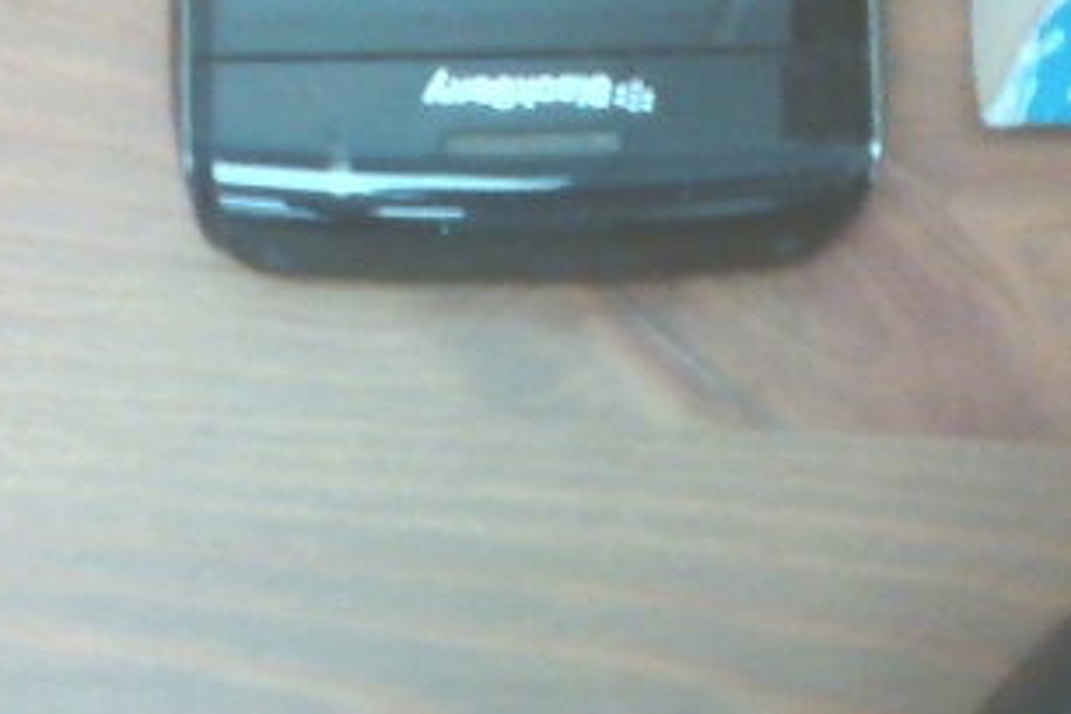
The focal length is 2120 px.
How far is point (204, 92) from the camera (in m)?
0.17
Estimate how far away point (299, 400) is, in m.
0.18
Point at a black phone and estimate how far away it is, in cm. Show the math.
Location: (502, 29)
Edges: (176, 31), (873, 31)
Span in the image = 873 - 176 = 697 px
Actual span ≈ 5.8 cm
Depth = focal length × actual span / span in the image = 2120 × 5.8 / 697 = 17.6 cm
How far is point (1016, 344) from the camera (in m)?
0.19
